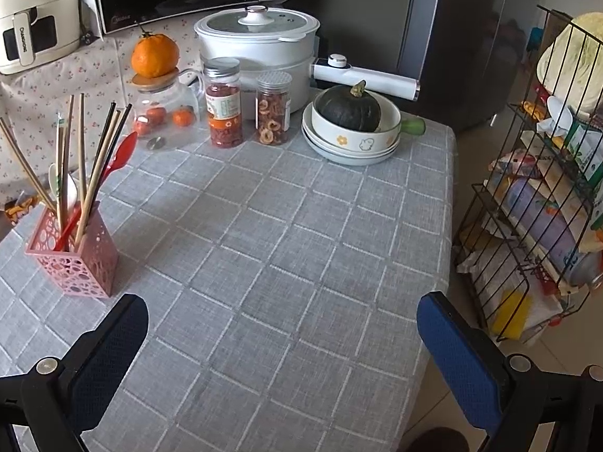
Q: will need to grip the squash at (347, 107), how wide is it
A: 103 mm
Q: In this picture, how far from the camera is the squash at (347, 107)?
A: 468 mm
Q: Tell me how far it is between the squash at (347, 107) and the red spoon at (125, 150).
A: 319 mm
